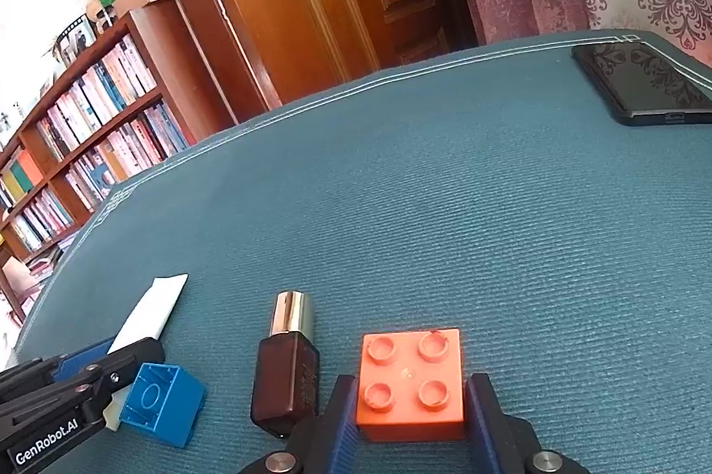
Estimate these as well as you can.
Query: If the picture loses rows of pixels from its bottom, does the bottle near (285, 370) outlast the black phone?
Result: no
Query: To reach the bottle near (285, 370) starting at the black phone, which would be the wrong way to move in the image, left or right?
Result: right
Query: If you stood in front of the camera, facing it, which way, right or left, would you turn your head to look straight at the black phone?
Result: left
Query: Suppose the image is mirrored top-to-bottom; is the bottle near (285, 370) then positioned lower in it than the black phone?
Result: no
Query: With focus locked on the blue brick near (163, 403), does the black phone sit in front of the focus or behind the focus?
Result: behind the focus
